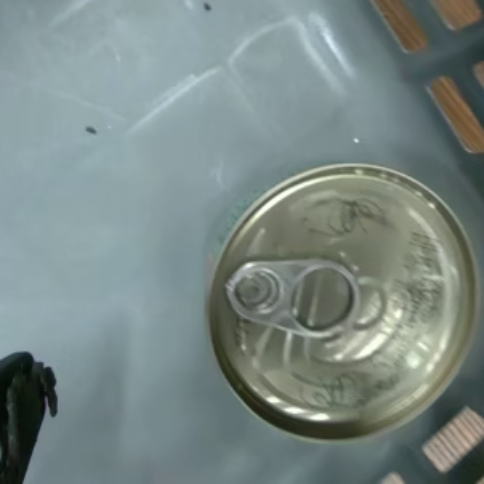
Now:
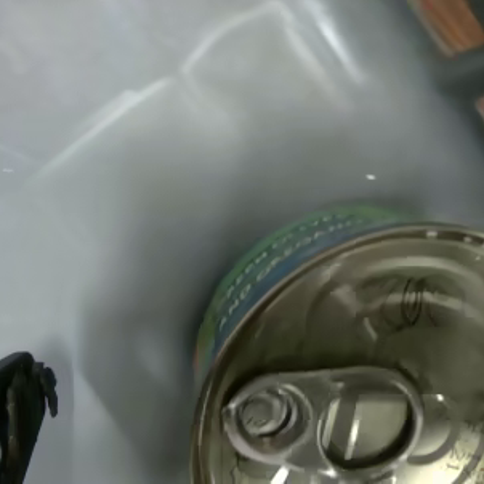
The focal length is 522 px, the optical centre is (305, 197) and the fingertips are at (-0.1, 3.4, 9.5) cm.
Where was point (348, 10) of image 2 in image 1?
[342, 24]
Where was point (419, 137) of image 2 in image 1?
[390, 112]
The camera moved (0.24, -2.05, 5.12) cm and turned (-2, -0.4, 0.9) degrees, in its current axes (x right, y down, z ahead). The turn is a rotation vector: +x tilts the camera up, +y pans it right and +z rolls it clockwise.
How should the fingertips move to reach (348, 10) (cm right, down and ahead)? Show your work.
Match in image 1: (342, 24)
Lens distortion: small
With the camera's turn undone = (342, 24) rotated by (2, 0.4, -0.9) degrees = (343, 3)
Parallax in y = 3 - 10 = -7 px, too small to triangulate
Estimated depth ≈ 11.5 cm
Right of the camera = (x - centre x) · depth / focal length = (348 - 305) · 11.5 / 522 = 0.9 cm
Down from the camera = (y - centre y) · depth / focal length = (10 - 197) · 11.5 / 522 = -4.1 cm
Offset = (right, down, depth) - fingertips = (0.9, -4.1, 11.5) - (-0.1, 3.4, 9.5) = (1.0, -7.5, 2.0) cm
Between the fingers? no
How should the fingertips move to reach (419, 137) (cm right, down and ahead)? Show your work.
Match in image 1: (390, 112)
Lens distortion: small
With the camera's turn undone = (390, 112) rotated by (2, 0.4, -0.9) degrees = (393, 92)
Parallax in y = 92 - 137 = -45 px
Pixels from centre = 92 - 197 = -105 px
Depth = (focal length · move down - pixels from centre · move ahead) / parallax = (522 · (-2.05) - (-105) · 5.12) / (-45) = (-1070.1 - (-537.6)) / (-45) = -532.5 / (-45) = 11.8 cm
Right of the camera = (x - centre x) · depth / focal length = (419 - 305) · 11.8 / 522 = 2.6 cm
Down from the camera = (y - centre y) · depth / focal length = (137 - 197) · 11.8 / 522 = -1.4 cm
Offset = (right, down, depth) - fingertips = (2.6, -1.4, 11.8) - (-0.1, 3.4, 9.5) = (2.7, -4.8, 2.3) cm
Between the fingers? no
